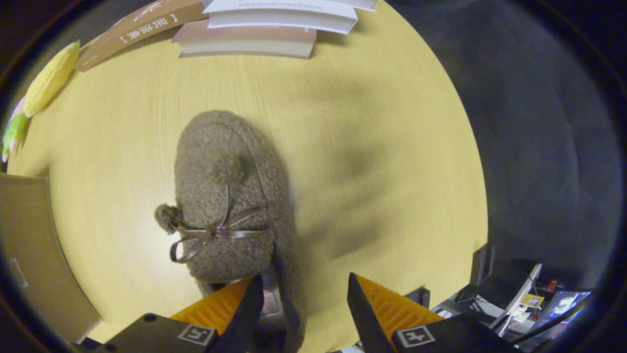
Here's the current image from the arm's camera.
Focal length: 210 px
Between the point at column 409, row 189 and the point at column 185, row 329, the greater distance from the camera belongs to the point at column 409, row 189.
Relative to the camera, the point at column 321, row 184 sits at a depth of 213 mm.
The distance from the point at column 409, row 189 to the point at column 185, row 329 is 256 mm.
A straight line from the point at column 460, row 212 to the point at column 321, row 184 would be 217 mm long.
